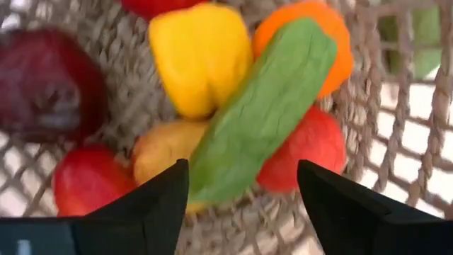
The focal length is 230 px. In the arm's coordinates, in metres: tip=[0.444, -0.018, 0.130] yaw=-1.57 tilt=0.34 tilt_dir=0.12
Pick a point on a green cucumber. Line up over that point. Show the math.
Green cucumber: pixel (253, 123)
Spot straight below the gripper: (244, 158)
Offset right in the image ≈ 0.004 m
Offset up in the image ≈ 0.021 m
Image right, in the arm's axes = (cos(yaw), sin(yaw)) = (cos(-1.57), sin(-1.57)) = (0.001, -1.000)
Image up, in the arm's axes = (-sin(yaw), cos(yaw)) = (1.000, 0.001)
Move = offset right × image right + offset up × image up = 0.004 × (0.001, -1.000) + 0.021 × (1.000, 0.001) = (0.021, -0.004) m
Target = tip + move = (0.444, -0.018) + (0.021, -0.004) = (0.465, -0.022) m
Length of the move = √(0.021² + (-0.004)²) = 0.021 m
Lined up already (within 0.02 m)? 0.021 ≥ 0.02, so no
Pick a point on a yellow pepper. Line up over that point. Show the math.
Yellow pepper: pixel (200, 42)
Spot straight below the gripper: (244, 158)
Offset right in the image ≈ -0.029 m
Offset up in the image ≈ 0.074 m
Image right, in the arm's axes = (cos(yaw), sin(yaw)) = (cos(-1.57), sin(-1.57)) = (0.001, -1.000)
Image up, in the arm's axes = (-sin(yaw), cos(yaw)) = (1.000, 0.001)
Move = offset right × image right + offset up × image up = -0.029 × (0.001, -1.000) + 0.074 × (1.000, 0.001) = (0.074, 0.029) m
Target = tip + move = (0.444, -0.018) + (0.074, 0.029) = (0.518, 0.011) m
Length of the move = √(0.074² + 0.029²) = 0.079 m
Lined up already (within 0.02 m)? 0.079 ≥ 0.02, so no
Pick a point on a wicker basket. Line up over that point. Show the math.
Wicker basket: pixel (257, 226)
Spot straight below the gripper: (244, 158)
Offset right in the image ≈ 0.018 m
Offset up in the image ≈ -0.085 m
Image right, in the arm's axes = (cos(yaw), sin(yaw)) = (cos(-1.57), sin(-1.57)) = (0.001, -1.000)
Image up, in the arm's axes = (-sin(yaw), cos(yaw)) = (1.000, 0.001)
Move = offset right × image right + offset up × image up = 0.018 × (0.001, -1.000) + (-0.085) × (1.000, 0.001) = (-0.085, -0.018) m
Target = tip + move = (0.444, -0.018) + (-0.085, -0.018) = (0.359, -0.036) m
Length of the move = √((-0.085)² + (-0.018)²) = 0.087 m
Lined up already (within 0.02 m)? 0.087 ≥ 0.02, so no
